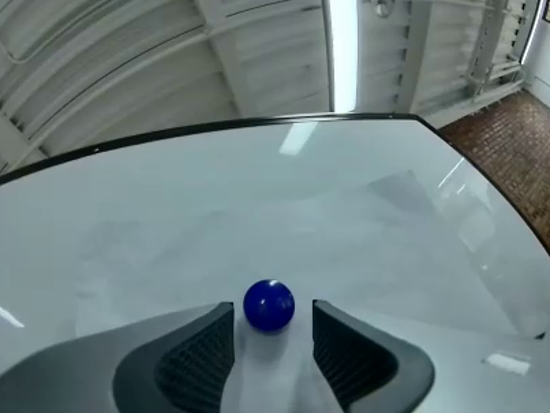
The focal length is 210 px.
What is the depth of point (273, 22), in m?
1.06
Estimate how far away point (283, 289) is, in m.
0.11
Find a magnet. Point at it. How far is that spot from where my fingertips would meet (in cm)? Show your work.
Where the fingertips would meet: pixel (285, 296), depth: about 11.0 cm
Magnet: pixel (269, 305), depth: about 10.4 cm
Ahead = object depth - fingertip depth = 10.4 - 11.0 = -0.6 cm
Right of the fingertips: about -0.9 cm
Down from the fingertips: about 0.2 cm
Distance = sqrt(ahead^2 + right^2 + down^2) = sqrt((-0.6)^2 + (-0.9)^2 + 0.2^2) = 1.1 cm
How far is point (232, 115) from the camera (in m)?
1.46
